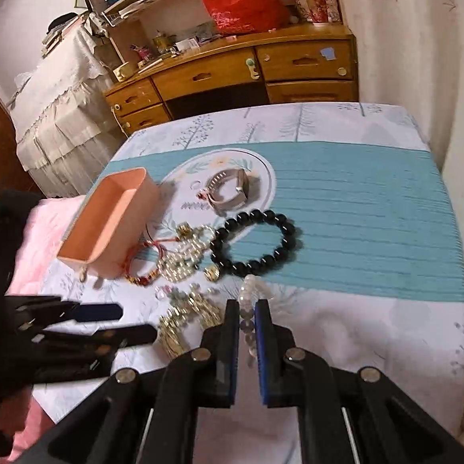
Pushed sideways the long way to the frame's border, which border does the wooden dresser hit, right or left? Left.
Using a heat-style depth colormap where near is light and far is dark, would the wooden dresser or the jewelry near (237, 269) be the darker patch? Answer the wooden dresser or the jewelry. The wooden dresser.
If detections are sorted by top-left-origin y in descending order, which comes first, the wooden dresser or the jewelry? The jewelry.
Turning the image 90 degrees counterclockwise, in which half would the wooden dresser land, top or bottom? Top.
